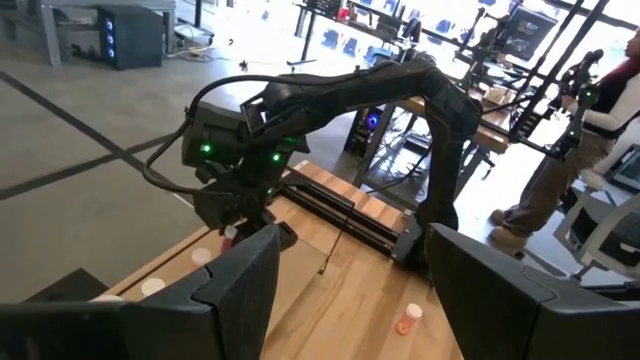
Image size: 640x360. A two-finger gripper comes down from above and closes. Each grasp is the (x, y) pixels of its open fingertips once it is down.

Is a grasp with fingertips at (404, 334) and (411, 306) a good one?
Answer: Yes

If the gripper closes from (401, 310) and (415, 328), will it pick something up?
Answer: Yes

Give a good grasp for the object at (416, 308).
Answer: [[389, 316], [426, 324]]

